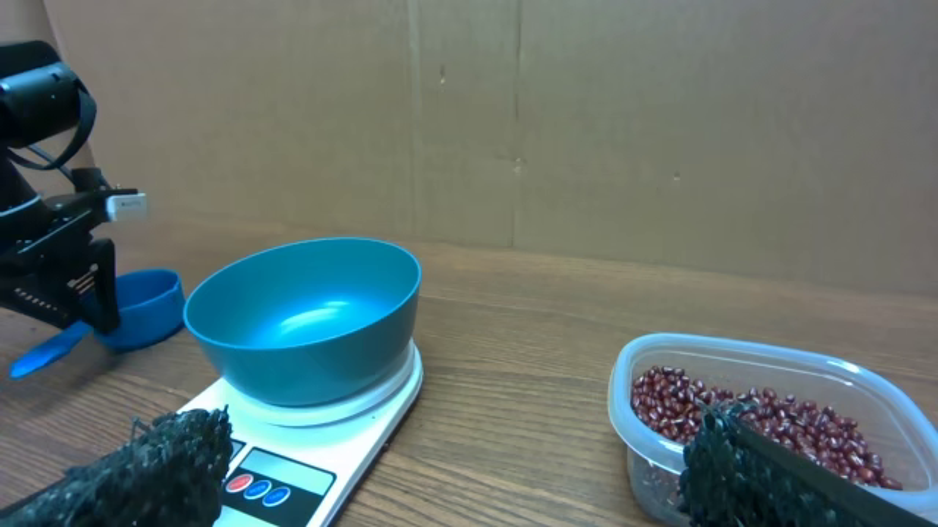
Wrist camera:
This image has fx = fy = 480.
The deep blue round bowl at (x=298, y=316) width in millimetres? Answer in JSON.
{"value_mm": 139}
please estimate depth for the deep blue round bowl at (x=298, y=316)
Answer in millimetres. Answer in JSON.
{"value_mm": 418}
